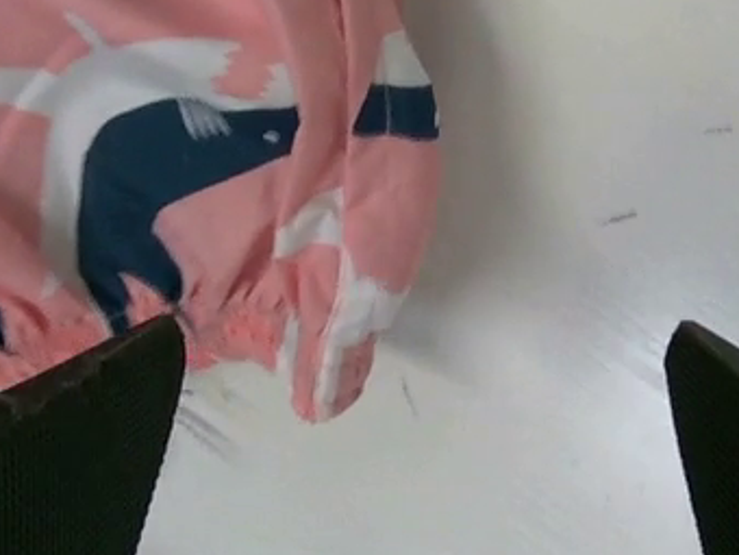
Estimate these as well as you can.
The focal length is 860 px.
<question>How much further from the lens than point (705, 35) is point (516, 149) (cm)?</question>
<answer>3.2</answer>
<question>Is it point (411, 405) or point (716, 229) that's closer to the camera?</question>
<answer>point (716, 229)</answer>
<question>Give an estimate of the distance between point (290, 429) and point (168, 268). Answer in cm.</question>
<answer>8.8</answer>
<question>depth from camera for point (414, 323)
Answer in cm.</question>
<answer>28.0</answer>
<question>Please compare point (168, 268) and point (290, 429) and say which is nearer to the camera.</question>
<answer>point (168, 268)</answer>
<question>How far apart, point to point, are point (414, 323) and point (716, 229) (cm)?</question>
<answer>10.0</answer>
